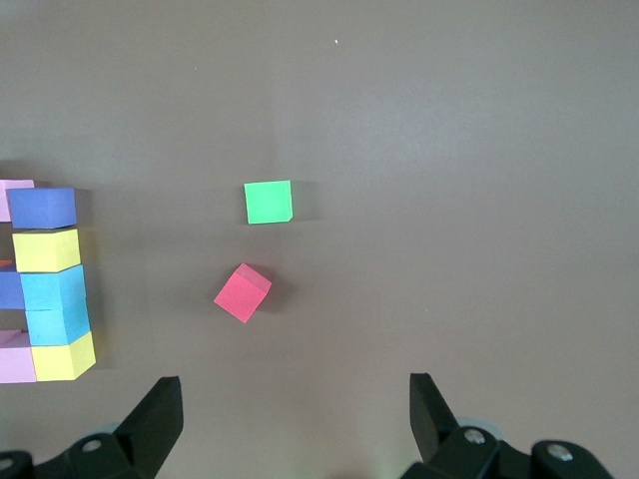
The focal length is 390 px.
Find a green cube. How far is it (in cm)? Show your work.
Position in the image: (270, 202)
Edges: (247, 204), (291, 200)
Apparent size = √((291 - 247)² + (204 - 200)²) = 44 px
True size ≈ 6.6 cm
Depth = focal length × true size / apparent size = 390 × 6.6 / 44 = 58.5 cm
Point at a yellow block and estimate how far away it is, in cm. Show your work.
Position in the image: (58, 363)
Edges: (61, 346), (69, 379)
Apparent size = √((69 - 61)² + (379 - 346)²) = 34 px
True size ≈ 5.6 cm
Depth = focal length × true size / apparent size = 390 × 5.6 / 34 = 64.2 cm
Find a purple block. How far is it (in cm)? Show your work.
Position in the image: (16, 359)
Edges: (17, 330), (17, 382)
Apparent size = 382 - 330 = 52 px
True size ≈ 8.9 cm
Depth = focal length × true size / apparent size = 390 × 8.9 / 52 = 66.8 cm
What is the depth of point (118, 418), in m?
0.701
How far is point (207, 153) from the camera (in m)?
0.614
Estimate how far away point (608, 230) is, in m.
0.619
